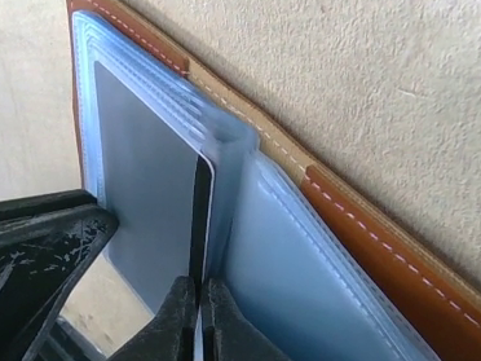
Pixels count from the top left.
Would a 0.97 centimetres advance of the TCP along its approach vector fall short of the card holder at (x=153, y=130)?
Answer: yep
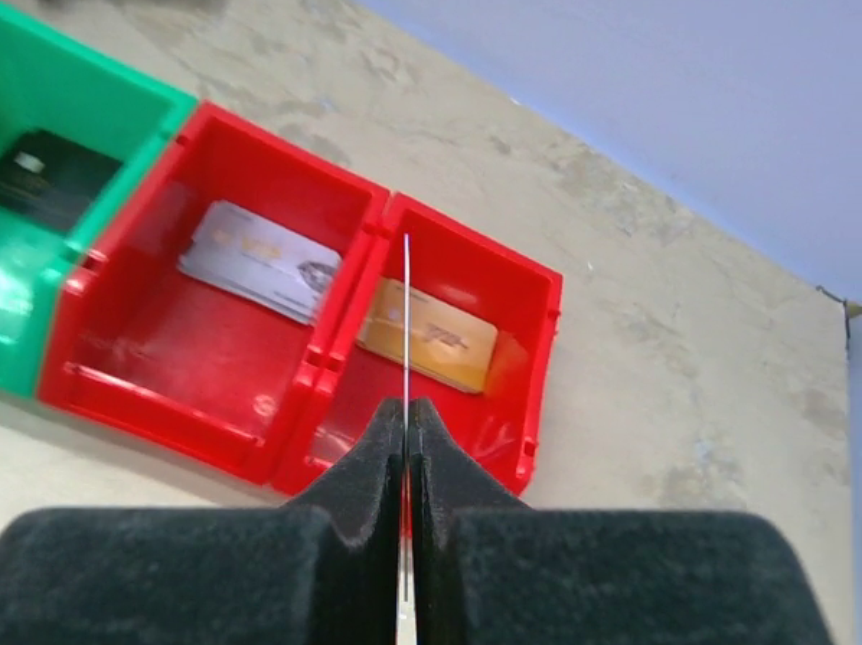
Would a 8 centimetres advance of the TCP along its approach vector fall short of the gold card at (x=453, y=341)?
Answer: yep
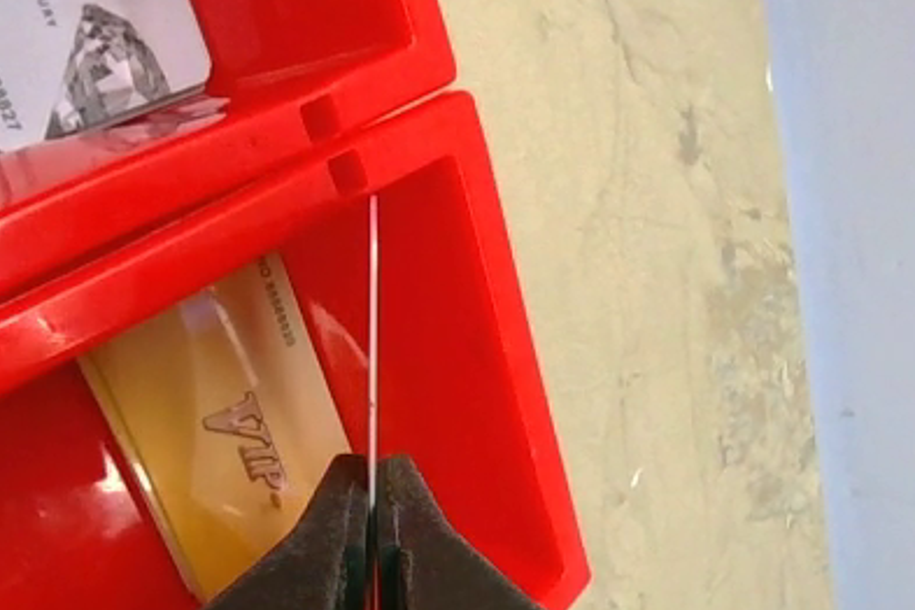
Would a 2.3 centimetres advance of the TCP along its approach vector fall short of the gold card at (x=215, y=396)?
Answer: yep
